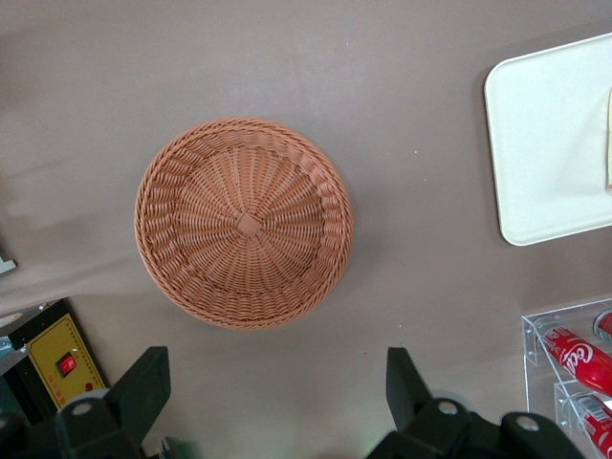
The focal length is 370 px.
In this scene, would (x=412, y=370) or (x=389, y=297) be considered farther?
(x=389, y=297)

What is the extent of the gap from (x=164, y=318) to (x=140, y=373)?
0.505 metres

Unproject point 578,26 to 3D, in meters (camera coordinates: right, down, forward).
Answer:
(0.354, -0.274, 0.487)

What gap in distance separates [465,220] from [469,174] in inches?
2.69

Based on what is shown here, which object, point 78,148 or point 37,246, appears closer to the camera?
point 78,148

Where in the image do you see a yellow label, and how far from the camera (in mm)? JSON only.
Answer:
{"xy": [57, 360], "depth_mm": 522}

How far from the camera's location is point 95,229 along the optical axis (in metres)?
0.552

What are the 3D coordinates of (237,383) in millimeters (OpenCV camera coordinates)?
(-120, 252, 623)

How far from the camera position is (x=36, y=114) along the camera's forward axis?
1.671 ft

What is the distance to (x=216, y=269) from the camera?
55.5 cm

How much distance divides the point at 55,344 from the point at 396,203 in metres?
0.532

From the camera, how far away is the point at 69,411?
0.102 metres

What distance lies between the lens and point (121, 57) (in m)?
0.492

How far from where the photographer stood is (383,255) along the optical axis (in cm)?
56.7

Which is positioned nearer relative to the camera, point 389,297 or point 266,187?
point 266,187

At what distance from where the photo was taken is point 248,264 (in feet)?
1.815

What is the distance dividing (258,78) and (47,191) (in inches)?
13.73

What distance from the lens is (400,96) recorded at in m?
0.507
